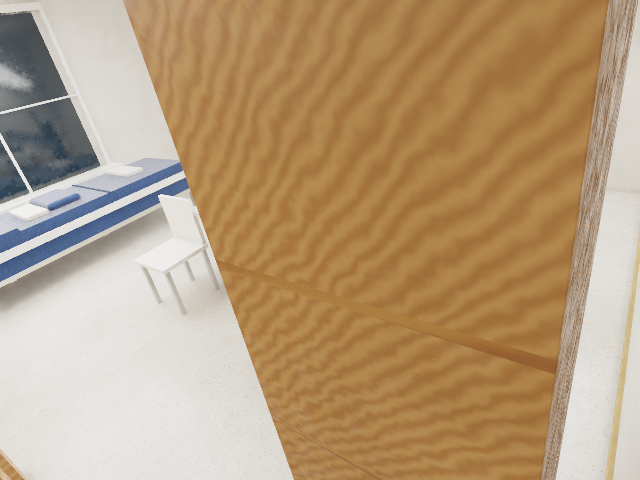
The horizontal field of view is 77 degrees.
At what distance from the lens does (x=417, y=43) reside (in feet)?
1.320

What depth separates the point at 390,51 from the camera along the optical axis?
422mm

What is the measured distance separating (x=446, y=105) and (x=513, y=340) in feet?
0.998

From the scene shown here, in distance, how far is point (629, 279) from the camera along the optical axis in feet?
9.370

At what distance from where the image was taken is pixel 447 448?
2.297 feet

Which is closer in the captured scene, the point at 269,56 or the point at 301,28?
the point at 301,28

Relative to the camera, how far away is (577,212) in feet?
1.281

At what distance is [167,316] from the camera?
3.479 m

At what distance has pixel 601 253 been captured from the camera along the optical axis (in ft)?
10.394

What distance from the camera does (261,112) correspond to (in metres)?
0.575

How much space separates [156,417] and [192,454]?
0.427 m

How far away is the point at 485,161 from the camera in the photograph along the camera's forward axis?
419 mm

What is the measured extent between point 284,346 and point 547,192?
62.7 cm

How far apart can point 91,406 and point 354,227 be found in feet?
9.527

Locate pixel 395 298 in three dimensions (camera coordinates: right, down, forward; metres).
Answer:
(0.112, 0.087, 0.597)

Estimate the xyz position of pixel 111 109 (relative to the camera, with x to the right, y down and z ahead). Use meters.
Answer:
(-3.069, -1.921, 5.904)

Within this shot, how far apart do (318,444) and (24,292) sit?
463.2 centimetres

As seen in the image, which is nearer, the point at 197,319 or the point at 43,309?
the point at 197,319

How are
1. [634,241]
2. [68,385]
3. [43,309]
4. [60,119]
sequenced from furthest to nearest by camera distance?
[60,119] → [43,309] → [634,241] → [68,385]

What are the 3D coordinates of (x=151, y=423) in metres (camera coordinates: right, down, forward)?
(-1.050, 1.143, 2.499)

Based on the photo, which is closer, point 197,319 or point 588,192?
point 588,192

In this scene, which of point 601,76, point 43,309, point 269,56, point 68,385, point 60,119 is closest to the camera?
point 601,76

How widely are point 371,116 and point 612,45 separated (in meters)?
0.242
